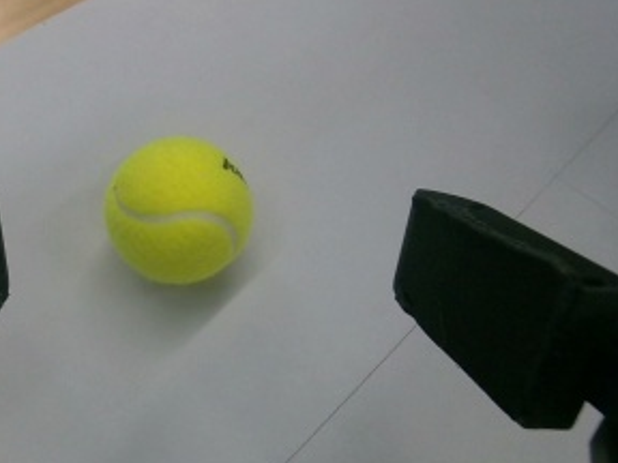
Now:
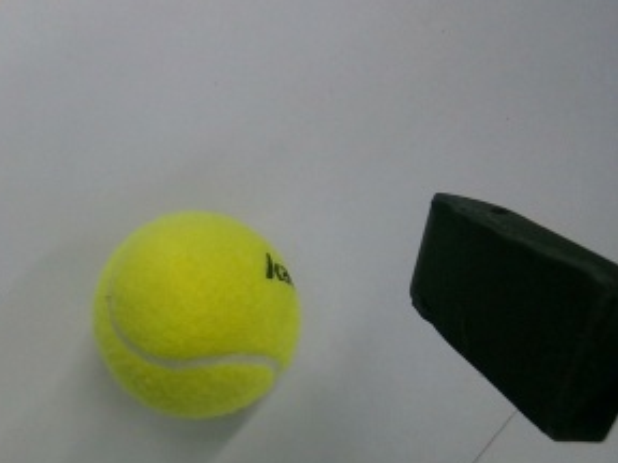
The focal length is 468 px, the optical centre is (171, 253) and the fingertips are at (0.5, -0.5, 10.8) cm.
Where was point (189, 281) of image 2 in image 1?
[169, 165]
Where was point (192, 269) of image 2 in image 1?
[171, 158]
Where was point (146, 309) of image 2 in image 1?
[140, 184]
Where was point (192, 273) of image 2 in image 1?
[171, 161]
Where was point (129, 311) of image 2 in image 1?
[129, 189]
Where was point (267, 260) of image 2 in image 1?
[224, 160]
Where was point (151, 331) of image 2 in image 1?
[142, 197]
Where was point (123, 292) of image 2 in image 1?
[125, 178]
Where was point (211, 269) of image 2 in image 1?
[185, 158]
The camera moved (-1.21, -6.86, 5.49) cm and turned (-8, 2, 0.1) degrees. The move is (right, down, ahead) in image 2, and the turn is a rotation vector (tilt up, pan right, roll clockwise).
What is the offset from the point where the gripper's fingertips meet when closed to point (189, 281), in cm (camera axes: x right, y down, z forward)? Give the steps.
In image 1: (169, 165)
Lens distortion: small
Without the rotation = (169, 165) rotated by (8, -2, -0.1) degrees = (152, 95)
Parallax in y = 95 - 281 = -186 px
Pixels from centre = 95 - 253 = -158 px
Depth = (focal length × move down - pixels from centre × move ahead) / parallax = (468 × (-6.86) - (-158) × 5.49) / (-186) = (-3210.48 - (-867.42)) / (-186) = -2343.06 / (-186) = 12.6 cm
Right of the camera = (x - centre x) × depth / focal length = (189 - 171) × 12.6 / 468 = 0.5 cm
Down from the camera = (y - centre y) × depth / focal length = (281 - 253) × 12.6 / 468 = 0.8 cm
From the fingertips = (right, down, depth) - fingertips = (0.5, 0.8, 12.6) - (0.5, -0.5, 10.8) = (0.0, 1.3, 1.8) cm
Between the fingers? maybe
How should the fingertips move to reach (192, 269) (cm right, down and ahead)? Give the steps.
In image 1: (171, 158)
Lens distortion: small
Without the rotation = (171, 158) rotated by (8, -2, -0.1) degrees = (154, 87)
Parallax in y = 87 - 269 = -182 px
Pixels from centre = 87 - 253 = -166 px
Depth = (focal length × move down - pixels from centre × move ahead) / parallax = (468 × (-6.86) - (-166) × 5.49) / (-182) = (-3210.48 - (-911.34)) / (-182) = -2299.14 / (-182) = 12.6 cm
Right of the camera = (x - centre x) × depth / focal length = (192 - 171) × 12.6 / 468 = 0.6 cm
Down from the camera = (y - centre y) × depth / focal length = (269 - 253) × 12.6 / 468 = 0.4 cm
From the fingertips = (right, down, depth) - fingertips = (0.6, 0.4, 12.6) - (0.5, -0.5, 10.8) = (0.1, 0.9, 1.8) cm
Between the fingers? maybe
